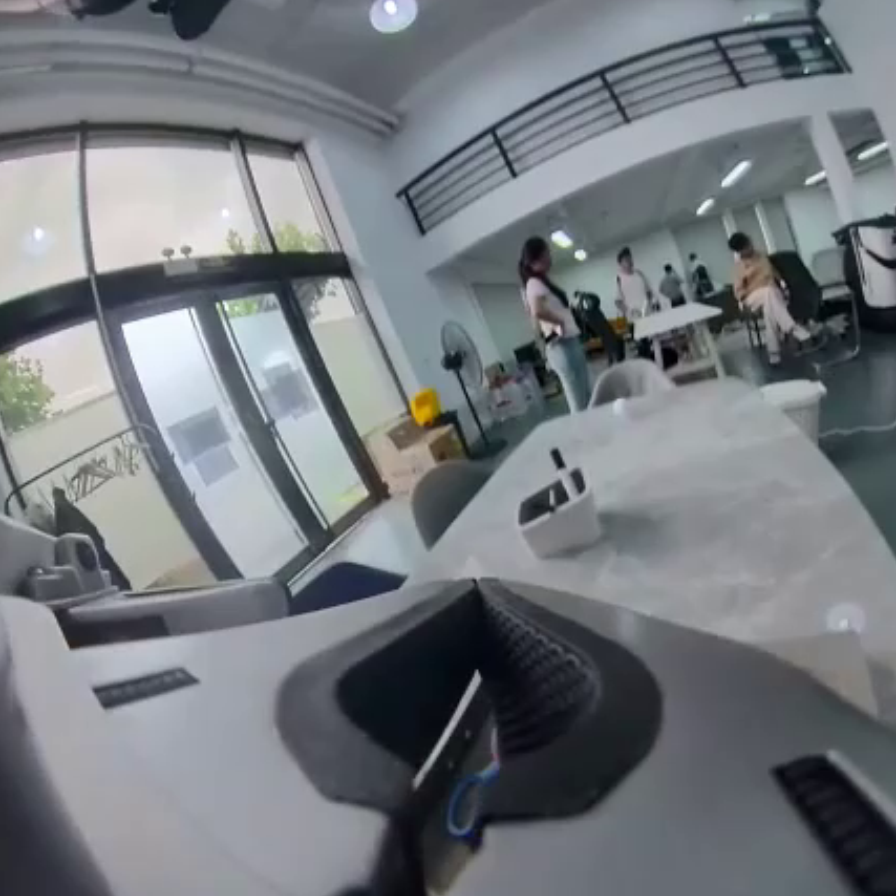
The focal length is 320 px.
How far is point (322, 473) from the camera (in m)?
2.625
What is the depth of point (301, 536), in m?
2.322
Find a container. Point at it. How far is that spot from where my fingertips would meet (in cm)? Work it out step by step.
Where the fingertips would meet: pixel (466, 578), depth ≈ 10.7 cm
Container: pixel (561, 510), depth ≈ 41.8 cm
Forward = object depth − fingertip depth = 41.8 − 10.7 = 31.1 cm
Right of the fingertips ≈ 11.0 cm
Down from the fingertips ≈ 5.8 cm
Straight-line distance = √(forward² + right² + down²) = √(31.1² + 11.0² + 5.8²) = 33.5 cm
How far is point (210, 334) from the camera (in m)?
1.978
